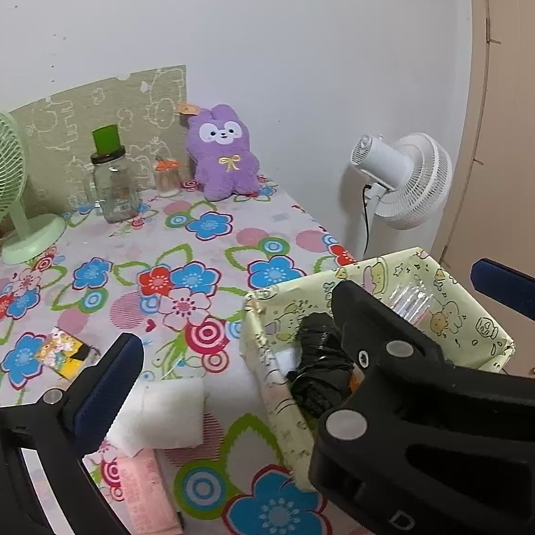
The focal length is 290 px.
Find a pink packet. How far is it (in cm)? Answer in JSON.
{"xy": [150, 483], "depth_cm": 17.0}
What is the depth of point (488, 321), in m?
0.189
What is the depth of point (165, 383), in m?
0.245
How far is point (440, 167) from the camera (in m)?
0.599
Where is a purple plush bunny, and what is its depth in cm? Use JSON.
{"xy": [217, 141], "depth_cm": 55.5}
